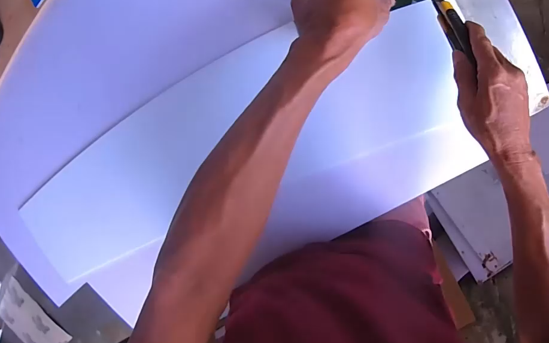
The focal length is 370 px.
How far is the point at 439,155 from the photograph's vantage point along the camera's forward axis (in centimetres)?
47.2

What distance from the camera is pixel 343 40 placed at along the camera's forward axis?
29.4cm

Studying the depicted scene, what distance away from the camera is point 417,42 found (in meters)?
0.450

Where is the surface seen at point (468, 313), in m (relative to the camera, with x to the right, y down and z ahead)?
(0.562, 0.415, 0.914)

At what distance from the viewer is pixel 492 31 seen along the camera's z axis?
0.391 m

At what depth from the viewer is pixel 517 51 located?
0.390 m

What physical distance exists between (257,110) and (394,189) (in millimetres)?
269

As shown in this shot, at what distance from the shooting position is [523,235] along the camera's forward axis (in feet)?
0.983

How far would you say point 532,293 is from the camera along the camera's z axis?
11.31 inches

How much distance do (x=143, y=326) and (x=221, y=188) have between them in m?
0.119

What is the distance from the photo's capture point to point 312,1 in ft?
1.030

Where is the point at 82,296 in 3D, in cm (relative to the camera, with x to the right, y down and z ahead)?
(-51.0, 28.8, 81.5)

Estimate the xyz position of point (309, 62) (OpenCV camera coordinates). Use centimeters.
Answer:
(2.6, -9.0, 29.4)

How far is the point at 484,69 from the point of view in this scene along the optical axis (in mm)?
304
